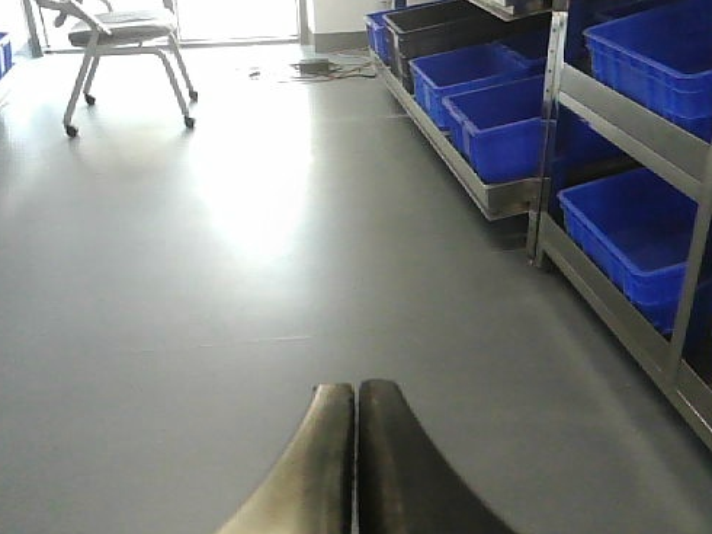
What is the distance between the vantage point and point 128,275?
83.24 inches

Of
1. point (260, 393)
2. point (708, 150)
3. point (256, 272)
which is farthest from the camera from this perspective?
point (256, 272)

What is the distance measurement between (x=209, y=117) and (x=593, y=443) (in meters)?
2.521

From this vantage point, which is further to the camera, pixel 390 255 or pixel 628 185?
pixel 390 255

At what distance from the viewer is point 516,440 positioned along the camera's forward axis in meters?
1.454

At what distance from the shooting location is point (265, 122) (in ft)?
10.861

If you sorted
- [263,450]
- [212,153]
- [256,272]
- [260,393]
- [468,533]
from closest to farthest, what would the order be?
[468,533]
[263,450]
[260,393]
[256,272]
[212,153]

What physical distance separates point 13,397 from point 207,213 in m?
0.992

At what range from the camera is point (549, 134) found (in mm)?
1873

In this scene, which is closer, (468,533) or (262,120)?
(468,533)

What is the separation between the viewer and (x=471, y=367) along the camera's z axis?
1.666 m

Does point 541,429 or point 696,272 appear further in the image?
point 541,429

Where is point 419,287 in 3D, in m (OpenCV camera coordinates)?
(0.174, 0.056, 1.982)

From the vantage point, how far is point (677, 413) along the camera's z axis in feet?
4.907

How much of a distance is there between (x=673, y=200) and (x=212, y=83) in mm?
2764

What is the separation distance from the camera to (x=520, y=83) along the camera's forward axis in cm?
226.8

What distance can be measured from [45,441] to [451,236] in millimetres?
1269

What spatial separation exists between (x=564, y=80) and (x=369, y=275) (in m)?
0.729

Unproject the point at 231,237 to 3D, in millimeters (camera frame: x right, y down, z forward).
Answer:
(-396, -93, 2301)

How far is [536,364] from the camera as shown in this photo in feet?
5.460

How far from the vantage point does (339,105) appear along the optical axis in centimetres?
347.4

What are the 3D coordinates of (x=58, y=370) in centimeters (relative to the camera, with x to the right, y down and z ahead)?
(-70.6, 24.5, 172.8)

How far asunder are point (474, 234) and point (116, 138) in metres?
1.781
